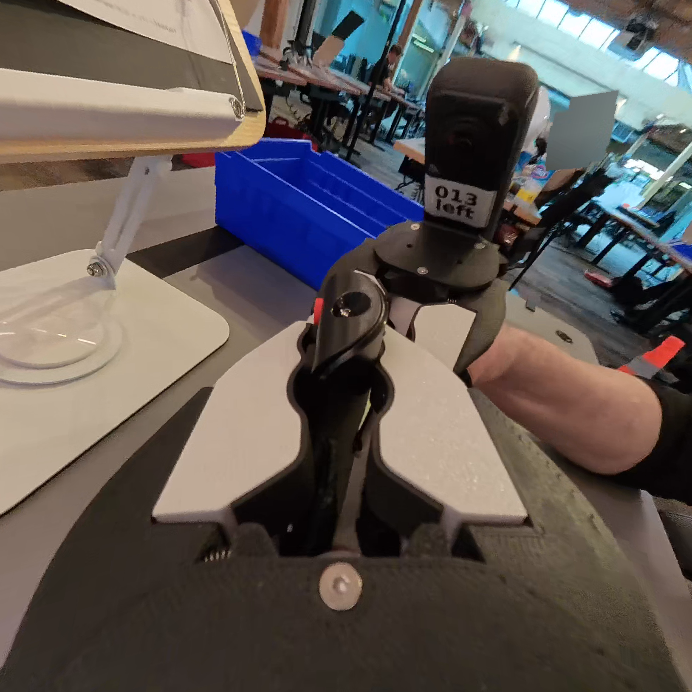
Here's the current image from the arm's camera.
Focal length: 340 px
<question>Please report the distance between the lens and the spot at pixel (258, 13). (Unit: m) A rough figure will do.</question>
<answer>The depth is 4.62 m.</answer>
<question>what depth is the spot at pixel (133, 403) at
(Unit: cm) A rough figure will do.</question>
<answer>23 cm or so.</answer>
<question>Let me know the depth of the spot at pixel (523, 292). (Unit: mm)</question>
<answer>Approximately 3265 mm.</answer>
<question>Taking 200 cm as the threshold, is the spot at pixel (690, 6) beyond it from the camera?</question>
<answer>Yes.</answer>
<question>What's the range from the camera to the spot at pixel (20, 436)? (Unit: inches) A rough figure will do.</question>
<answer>Its depth is about 8 in.</answer>
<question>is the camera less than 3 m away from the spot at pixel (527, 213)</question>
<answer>Yes.</answer>
